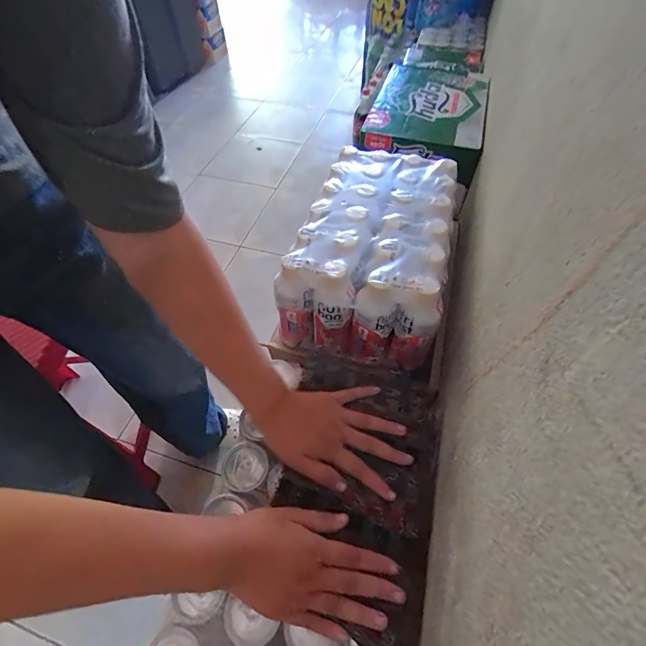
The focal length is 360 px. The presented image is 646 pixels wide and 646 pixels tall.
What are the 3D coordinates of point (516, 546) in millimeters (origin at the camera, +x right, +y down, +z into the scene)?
(106, 122, 195)

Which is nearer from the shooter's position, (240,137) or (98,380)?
(98,380)

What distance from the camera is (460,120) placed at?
730 mm

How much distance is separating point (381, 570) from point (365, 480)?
8.1 centimetres

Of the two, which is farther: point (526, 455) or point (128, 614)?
point (128, 614)

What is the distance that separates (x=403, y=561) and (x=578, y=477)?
259 millimetres

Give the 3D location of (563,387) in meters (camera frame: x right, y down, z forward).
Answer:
(0.125, 0.034, 0.185)

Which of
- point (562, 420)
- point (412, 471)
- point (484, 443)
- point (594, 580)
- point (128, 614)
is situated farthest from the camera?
point (128, 614)

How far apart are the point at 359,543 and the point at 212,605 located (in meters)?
0.151

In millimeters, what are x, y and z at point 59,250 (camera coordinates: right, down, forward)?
(-300, -83, 407)

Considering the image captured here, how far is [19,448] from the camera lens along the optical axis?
1.425ft

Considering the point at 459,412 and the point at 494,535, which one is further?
the point at 459,412

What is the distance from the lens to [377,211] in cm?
53.0

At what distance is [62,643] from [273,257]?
49.37 inches

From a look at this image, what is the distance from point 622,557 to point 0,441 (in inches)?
22.32

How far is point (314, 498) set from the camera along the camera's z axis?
376mm

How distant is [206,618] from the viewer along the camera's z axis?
0.336 meters

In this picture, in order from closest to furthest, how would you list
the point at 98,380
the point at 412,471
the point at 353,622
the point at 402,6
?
the point at 353,622 < the point at 412,471 < the point at 98,380 < the point at 402,6

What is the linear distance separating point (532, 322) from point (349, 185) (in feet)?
1.283

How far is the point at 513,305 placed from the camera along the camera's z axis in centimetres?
29.4

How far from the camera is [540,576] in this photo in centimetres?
16.6

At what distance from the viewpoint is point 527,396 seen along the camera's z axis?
0.737 feet

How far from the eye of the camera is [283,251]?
5.229 ft
